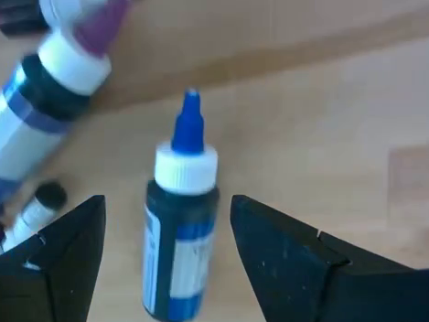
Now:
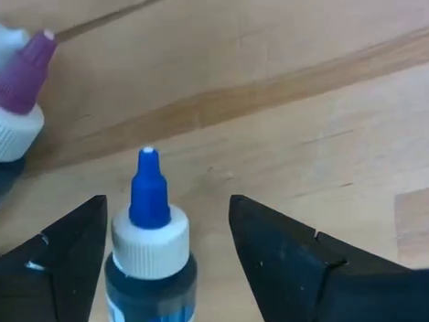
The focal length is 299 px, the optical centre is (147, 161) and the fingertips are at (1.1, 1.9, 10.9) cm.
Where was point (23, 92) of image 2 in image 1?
[100, 41]
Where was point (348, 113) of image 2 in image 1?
[355, 78]
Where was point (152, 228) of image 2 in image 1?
[188, 155]
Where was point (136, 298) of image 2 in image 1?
[170, 206]
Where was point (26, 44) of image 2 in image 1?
[108, 1]
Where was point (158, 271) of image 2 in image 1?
[189, 188]
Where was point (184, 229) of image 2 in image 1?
[213, 162]
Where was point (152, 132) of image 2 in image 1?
[193, 84]
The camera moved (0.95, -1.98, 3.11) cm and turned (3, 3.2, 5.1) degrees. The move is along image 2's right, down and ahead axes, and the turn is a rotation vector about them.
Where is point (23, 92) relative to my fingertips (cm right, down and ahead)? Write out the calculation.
In image 1: (100, 41)
Lens distortion: small
With the camera's turn undone = (100, 41) rotated by (-3, -3.2, -5.1) degrees = (74, 63)
Parallax in x = 74 − 23 = 51 px
Pixels from centre = 74 − 147 = -73 px
Depth = (focal length × move right − pixels from centre × move ahead) / parallax = (299 × 0.95 − (-73) × 3.11) / 51 = (284.05 − (-227.03)) / 51 = 511.08 / 51 = 10.0 cm
Right of the camera = (x − centre x) × depth / focal length = (23 − 147) × 10.0 / 299 = -4.1 cm
Down from the camera = (y − centre y) × depth / focal length = (92 − 161) × 10.0 / 299 = -2.3 cm
From the fingertips = (right, down, depth) − fingertips = (-4.1, -2.3, 10.0) − (1.1, 1.9, 10.9) = (-5.2, -4.2, -0.9) cm
Between the fingers? no
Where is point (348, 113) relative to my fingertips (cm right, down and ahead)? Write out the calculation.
In image 1: (355, 78)
Lens distortion: small
With the camera's turn undone = (355, 78) rotated by (-3, -3.2, -5.1) degrees = (321, 81)
Parallax in y = 81 − 113 = -32 px
Pixels from centre = 81 − 161 = -80 px
Depth = (focal length × move down − pixels from centre × move ahead) / parallax = (299 × (-1.98) − (-80) × 3.11) / (-32) = (-592.02 − (-248.8)) / (-32) = -343.22 / (-32) = 10.7 cm
Right of the camera = (x − centre x) × depth / focal length = (348 − 147) × 10.7 / 299 = 7.2 cm
Down from the camera = (y − centre y) × depth / focal length = (113 − 161) × 10.7 / 299 = -1.7 cm
From the fingertips = (right, down, depth) − fingertips = (7.2, -1.7, 10.7) − (1.1, 1.9, 10.9) = (6.1, -3.6, -0.2) cm
Between the fingers? no
